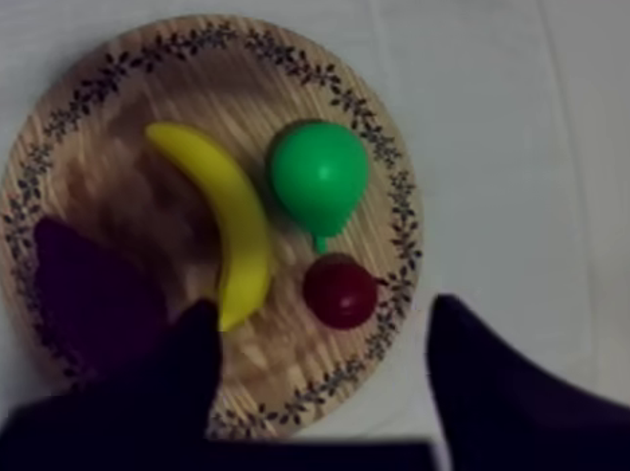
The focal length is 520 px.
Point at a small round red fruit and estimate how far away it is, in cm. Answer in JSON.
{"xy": [340, 291], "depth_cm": 34.3}
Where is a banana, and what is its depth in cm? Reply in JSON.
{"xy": [231, 228], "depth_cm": 32.1}
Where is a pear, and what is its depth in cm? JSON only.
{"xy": [317, 173], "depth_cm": 32.4}
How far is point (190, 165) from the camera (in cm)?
31.6
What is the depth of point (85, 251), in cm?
28.0
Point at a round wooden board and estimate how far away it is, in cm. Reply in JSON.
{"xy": [27, 168], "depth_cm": 28.6}
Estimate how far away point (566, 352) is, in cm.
49.5
